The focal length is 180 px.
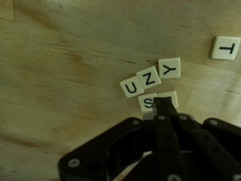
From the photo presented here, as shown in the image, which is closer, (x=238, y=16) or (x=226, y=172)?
(x=226, y=172)

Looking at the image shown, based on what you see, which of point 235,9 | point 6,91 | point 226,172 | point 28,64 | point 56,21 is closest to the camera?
point 226,172

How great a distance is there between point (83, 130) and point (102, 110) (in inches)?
1.55

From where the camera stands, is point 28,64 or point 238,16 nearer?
point 238,16

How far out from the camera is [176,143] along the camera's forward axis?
92 millimetres

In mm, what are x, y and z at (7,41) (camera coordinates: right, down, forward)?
(-107, -47, 180)

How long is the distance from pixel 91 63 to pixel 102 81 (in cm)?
2.2

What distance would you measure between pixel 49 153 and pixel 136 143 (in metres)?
0.17

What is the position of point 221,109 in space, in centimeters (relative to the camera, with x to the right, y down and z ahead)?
(10.2, 1.9, 18.2)

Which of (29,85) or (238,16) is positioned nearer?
(238,16)

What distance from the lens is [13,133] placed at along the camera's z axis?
0.788 ft

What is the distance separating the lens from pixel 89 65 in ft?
0.59

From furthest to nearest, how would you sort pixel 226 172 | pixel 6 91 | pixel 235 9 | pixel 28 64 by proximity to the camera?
pixel 6 91, pixel 28 64, pixel 235 9, pixel 226 172

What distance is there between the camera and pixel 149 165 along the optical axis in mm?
86

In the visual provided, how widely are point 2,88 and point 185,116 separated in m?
0.19

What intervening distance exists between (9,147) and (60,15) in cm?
19.7

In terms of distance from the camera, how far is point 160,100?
157mm

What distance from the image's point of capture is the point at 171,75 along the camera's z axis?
0.17 m

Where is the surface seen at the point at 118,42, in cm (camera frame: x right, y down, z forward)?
(-0.2, -4.3, 16.5)

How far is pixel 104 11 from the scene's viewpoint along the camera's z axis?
0.504 feet

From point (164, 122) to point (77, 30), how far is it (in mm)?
110

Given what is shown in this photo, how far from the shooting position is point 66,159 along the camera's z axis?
0.291 feet

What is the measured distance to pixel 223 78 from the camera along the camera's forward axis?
0.547 ft
